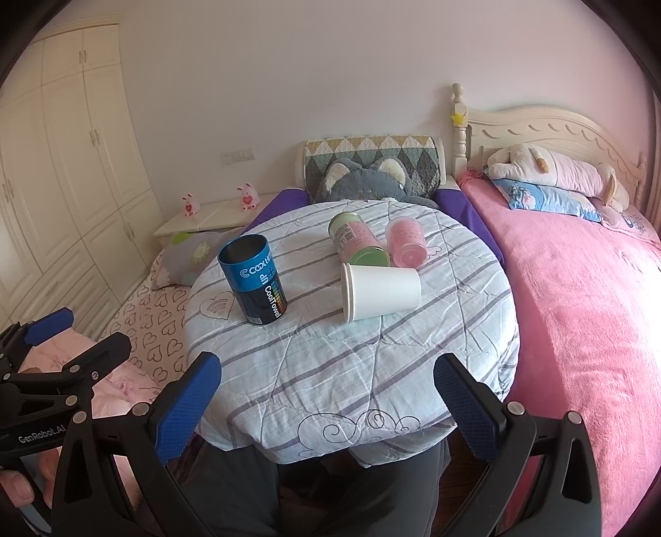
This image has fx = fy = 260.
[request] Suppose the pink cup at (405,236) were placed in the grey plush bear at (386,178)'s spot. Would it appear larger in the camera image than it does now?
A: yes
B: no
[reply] B: no
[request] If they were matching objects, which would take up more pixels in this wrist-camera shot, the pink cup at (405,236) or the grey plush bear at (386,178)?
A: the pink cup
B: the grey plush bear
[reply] A: the pink cup
